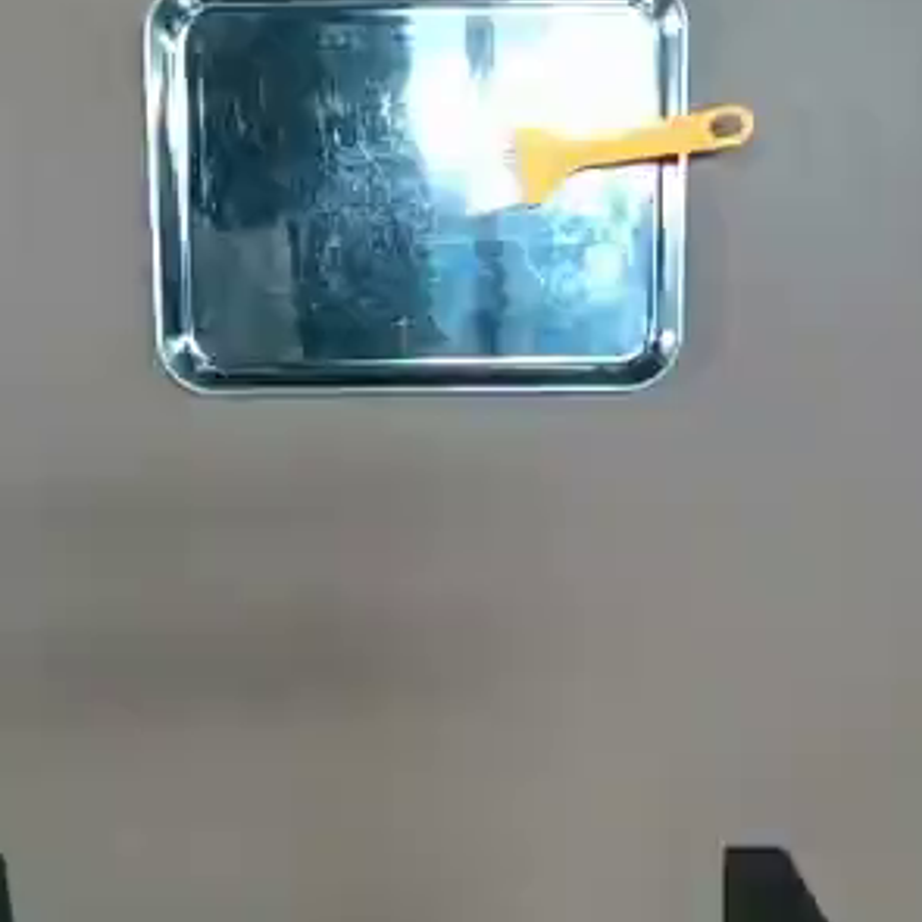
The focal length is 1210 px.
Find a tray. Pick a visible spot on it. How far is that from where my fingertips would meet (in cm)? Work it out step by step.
Where the fingertips would meet: pixel (378, 857), depth ≈ 15.6 cm
Tray: pixel (417, 354), depth ≈ 62.8 cm
Ahead = object depth - fingertip depth = 62.8 - 15.6 = 47.2 cm
Right of the fingertips ≈ -0.6 cm
Down from the fingertips ≈ -9.5 cm
Distance = √(ahead² + right² + down²) = √(47.2² + (-0.6)² + (-9.5)²) = 48.2 cm
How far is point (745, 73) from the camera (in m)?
0.604
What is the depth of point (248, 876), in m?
0.673
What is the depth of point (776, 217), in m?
0.613
